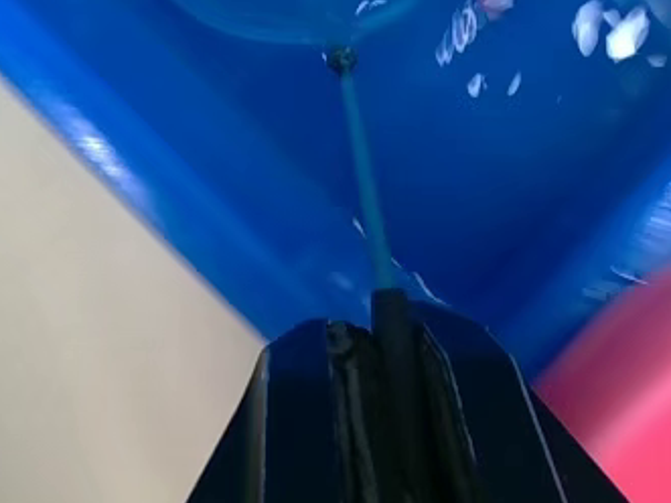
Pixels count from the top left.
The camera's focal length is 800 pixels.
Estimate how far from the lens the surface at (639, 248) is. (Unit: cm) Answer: 12.1 centimetres
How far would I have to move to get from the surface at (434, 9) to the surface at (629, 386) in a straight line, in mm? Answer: 94 millimetres
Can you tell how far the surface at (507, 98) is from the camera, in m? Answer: 0.162 metres
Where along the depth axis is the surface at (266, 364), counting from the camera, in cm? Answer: 7.3 centimetres
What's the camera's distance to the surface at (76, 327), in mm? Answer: 201 millimetres
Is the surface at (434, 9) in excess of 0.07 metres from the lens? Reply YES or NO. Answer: YES
